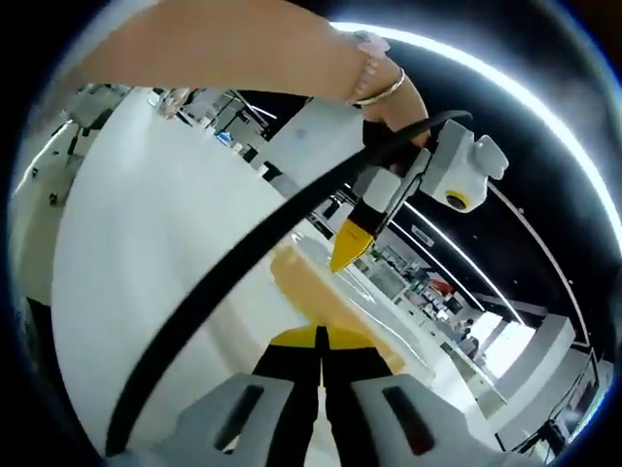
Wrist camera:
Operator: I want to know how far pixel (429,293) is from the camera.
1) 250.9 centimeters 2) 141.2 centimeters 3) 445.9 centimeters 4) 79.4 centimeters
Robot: 3
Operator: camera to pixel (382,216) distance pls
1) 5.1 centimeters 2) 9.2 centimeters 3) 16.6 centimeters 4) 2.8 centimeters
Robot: 3
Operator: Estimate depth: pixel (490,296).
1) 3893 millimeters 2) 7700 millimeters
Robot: 1
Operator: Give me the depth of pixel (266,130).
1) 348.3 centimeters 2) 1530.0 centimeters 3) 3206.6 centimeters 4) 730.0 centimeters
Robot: 1
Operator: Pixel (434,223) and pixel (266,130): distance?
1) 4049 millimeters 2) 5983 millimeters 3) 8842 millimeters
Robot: 1
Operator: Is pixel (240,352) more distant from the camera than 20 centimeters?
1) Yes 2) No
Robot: 2
